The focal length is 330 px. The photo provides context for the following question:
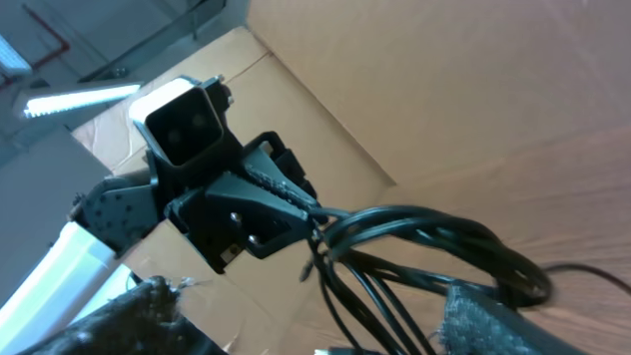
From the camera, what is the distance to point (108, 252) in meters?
0.293

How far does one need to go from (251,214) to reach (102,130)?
0.970m

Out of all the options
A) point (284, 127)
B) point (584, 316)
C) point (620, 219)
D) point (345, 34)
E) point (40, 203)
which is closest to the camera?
point (584, 316)

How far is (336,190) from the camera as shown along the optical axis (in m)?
1.149

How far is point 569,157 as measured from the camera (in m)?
0.601

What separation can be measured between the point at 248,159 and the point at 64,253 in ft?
0.706

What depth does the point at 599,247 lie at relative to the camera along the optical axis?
0.432m

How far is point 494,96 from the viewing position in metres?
0.674

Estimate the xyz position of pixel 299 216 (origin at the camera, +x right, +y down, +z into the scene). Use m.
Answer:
(-0.009, 0.021, 0.171)

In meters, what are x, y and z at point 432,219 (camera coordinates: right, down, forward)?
(0.046, 0.017, 0.126)

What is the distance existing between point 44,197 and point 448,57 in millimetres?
3545

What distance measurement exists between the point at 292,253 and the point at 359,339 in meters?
0.414

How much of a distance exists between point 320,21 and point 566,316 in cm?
79.3

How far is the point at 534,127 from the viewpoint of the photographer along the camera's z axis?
663 millimetres

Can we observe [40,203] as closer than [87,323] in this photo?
No

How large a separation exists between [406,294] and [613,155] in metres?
0.431

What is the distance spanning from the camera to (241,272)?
96.3cm

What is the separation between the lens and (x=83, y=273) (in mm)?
298

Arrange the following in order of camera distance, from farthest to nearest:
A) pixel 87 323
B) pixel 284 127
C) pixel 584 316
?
pixel 284 127
pixel 584 316
pixel 87 323

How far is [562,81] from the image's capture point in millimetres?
573

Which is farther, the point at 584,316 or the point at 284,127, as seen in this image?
the point at 284,127

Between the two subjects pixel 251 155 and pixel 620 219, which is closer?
pixel 251 155

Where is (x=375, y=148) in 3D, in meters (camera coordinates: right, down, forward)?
(0.197, -0.096, 1.060)
